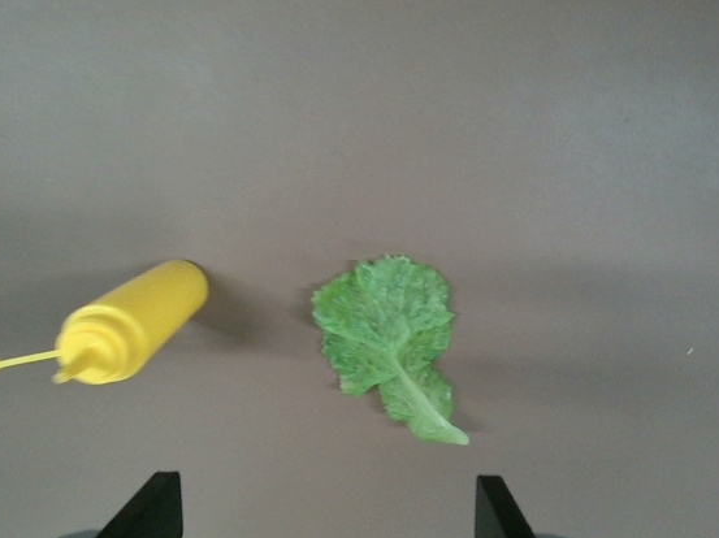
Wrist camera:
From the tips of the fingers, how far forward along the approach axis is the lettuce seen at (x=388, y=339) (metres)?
Around 0.247 m.

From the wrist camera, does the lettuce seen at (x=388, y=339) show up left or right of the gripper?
Right.

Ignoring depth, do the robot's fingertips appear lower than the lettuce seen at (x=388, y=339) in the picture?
Yes.

